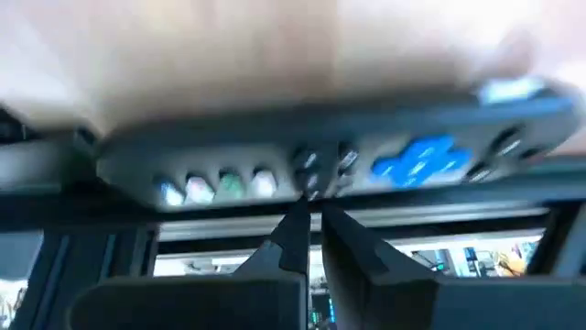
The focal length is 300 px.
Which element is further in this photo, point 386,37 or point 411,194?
point 411,194

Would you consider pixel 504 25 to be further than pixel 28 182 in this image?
No

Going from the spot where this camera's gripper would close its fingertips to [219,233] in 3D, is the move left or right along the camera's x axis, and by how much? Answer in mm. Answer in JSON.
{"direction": "left", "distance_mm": 45}

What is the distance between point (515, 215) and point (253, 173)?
0.394ft

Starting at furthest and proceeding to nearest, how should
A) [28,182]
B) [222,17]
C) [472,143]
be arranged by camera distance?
[28,182] > [472,143] > [222,17]

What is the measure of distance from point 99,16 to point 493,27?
0.333 ft

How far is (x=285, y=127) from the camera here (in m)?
0.089

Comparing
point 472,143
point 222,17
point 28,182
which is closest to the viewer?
point 222,17

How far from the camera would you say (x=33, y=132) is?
0.349 feet

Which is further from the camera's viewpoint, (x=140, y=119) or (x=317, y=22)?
(x=140, y=119)

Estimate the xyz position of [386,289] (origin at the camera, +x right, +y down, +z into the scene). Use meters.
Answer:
(0.015, 0.020, 0.048)

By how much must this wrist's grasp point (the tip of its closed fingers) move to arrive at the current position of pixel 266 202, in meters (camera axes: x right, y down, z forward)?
(-0.022, -0.004, 0.013)

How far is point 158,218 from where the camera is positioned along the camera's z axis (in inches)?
4.93

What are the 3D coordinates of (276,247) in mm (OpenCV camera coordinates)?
(-4, 19, 70)

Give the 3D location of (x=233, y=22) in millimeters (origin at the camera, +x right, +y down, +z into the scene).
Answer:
(-15, -37, 76)

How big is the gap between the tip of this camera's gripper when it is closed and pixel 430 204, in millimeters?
48

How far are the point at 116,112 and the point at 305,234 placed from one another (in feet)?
0.254

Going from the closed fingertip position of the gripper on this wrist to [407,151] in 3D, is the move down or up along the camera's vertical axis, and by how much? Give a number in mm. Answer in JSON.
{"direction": "up", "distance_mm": 23}

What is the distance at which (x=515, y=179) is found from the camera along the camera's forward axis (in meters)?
0.120

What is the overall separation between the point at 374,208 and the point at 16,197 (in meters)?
0.151

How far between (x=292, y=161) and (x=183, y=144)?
0.035 m

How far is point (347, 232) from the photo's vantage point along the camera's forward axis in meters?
0.079

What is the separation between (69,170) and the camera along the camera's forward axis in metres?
0.116

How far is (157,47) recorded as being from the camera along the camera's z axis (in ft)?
0.264

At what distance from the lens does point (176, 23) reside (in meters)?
0.075

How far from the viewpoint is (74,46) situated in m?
0.079

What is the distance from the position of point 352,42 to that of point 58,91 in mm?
92
